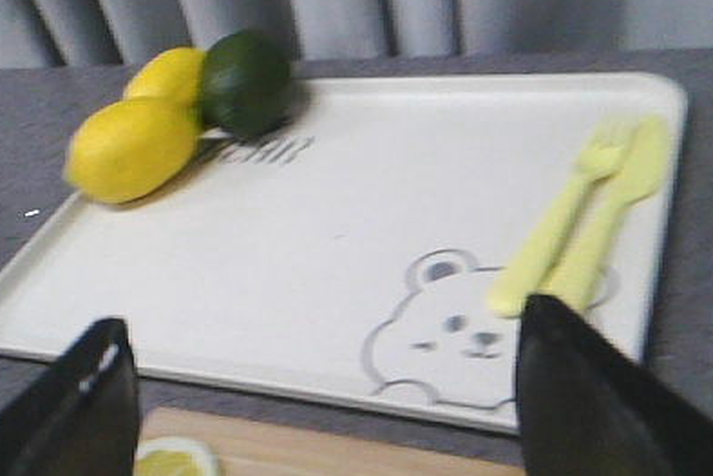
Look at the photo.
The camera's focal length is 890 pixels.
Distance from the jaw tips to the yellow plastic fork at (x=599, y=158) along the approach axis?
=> Around 0.375 meters forward.
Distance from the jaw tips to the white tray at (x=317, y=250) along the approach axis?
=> Around 0.358 meters forward.
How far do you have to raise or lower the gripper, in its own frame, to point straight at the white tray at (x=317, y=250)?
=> You'd move 0.174 meters down.
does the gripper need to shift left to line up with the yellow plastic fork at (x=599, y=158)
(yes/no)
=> no
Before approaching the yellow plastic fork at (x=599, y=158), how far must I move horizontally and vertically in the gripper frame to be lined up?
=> Move 0.157 meters right and 0.124 meters down.
